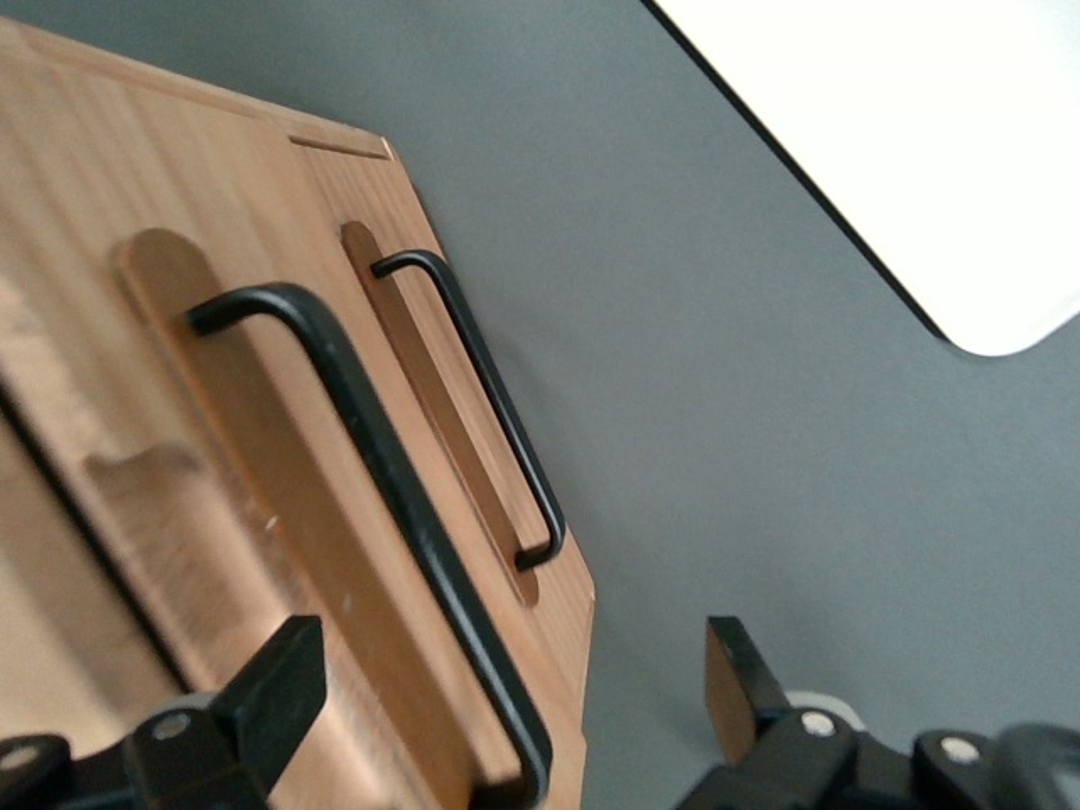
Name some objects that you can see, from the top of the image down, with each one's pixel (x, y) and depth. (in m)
- white rectangular panel: [945, 132]; 0.360 m
- wooden cabinet: [171, 495]; 0.139 m

